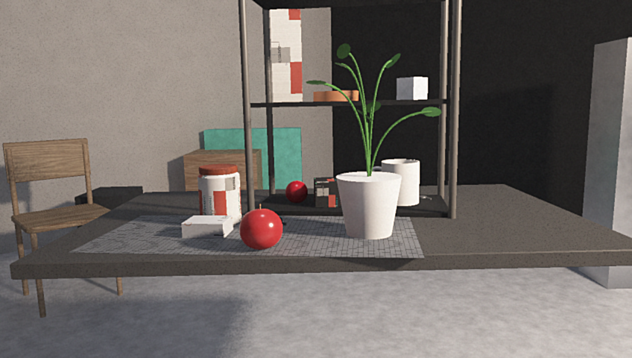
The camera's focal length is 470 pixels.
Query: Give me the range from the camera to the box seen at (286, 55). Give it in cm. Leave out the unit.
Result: 107
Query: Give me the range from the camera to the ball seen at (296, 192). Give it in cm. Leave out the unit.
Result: 114
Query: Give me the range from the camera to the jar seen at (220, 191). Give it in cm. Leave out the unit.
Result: 97
